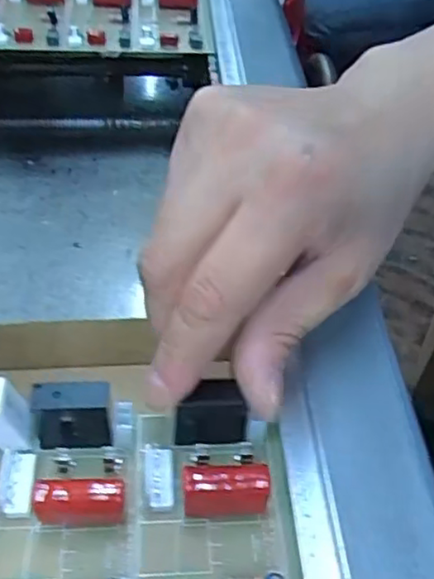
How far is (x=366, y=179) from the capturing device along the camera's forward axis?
0.18 m

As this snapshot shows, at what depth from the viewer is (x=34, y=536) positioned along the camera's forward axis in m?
0.19

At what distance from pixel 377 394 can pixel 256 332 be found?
0.06m

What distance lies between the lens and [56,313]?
39.1 cm

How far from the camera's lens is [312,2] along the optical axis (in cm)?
180.0

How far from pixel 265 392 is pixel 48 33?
30.3cm

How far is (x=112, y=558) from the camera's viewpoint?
0.19 m

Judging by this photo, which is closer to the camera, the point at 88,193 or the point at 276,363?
the point at 276,363

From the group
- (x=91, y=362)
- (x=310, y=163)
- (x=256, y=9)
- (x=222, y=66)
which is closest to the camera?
(x=310, y=163)

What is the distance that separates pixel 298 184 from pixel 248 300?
0.04 metres

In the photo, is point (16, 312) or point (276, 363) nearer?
point (276, 363)

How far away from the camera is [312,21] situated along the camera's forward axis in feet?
5.99

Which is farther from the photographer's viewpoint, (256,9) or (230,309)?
(256,9)

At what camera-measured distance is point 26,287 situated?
401 millimetres

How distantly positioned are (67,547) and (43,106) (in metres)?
0.48

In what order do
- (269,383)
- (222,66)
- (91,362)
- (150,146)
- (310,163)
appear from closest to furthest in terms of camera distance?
(310,163) → (269,383) → (91,362) → (222,66) → (150,146)

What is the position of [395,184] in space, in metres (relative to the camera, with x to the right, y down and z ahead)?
(0.052, -0.030, 0.187)

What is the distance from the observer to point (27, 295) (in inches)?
15.64

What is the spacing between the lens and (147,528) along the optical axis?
199 mm

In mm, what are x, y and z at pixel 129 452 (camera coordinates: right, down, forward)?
(-29, 55, 216)

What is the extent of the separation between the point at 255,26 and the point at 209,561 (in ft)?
1.10

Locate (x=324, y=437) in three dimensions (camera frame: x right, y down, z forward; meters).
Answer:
(0.035, 0.048, 0.210)
